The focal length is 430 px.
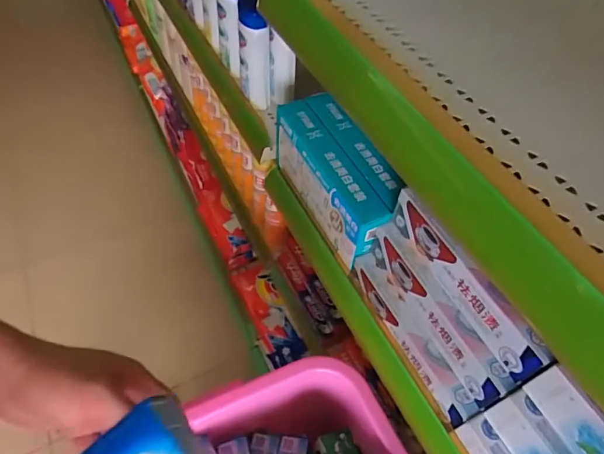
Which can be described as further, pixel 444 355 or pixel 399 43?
pixel 444 355

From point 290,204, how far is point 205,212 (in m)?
0.761

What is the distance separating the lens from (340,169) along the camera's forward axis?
0.512 meters

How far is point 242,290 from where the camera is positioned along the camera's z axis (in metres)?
1.259

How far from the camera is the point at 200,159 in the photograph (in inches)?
54.72

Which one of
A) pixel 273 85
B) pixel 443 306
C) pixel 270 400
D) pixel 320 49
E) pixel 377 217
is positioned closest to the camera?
pixel 320 49

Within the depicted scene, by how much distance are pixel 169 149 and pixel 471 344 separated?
56.10 inches

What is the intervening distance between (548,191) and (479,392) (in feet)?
0.729

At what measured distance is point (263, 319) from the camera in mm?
1163

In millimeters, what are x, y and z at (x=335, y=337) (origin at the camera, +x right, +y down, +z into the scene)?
(58, 190, 746)

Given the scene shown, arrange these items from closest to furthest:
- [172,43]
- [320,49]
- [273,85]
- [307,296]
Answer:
[320,49]
[273,85]
[307,296]
[172,43]

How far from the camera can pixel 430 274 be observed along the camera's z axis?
0.430 m

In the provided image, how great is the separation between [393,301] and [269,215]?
1.223ft

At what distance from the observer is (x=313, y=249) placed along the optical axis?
0.646 metres

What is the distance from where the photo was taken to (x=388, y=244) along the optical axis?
18.62 inches

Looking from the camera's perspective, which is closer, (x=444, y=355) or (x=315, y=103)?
(x=444, y=355)

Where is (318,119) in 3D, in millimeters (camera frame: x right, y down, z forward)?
(21, -140, 565)

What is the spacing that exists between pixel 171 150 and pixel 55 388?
4.564ft

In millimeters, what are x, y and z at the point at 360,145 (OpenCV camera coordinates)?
(72, -100, 535)

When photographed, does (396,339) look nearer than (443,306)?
No

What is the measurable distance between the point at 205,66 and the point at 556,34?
55.1cm

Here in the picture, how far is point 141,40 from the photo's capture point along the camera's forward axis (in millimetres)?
1674

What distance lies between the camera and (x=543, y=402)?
36.0 centimetres
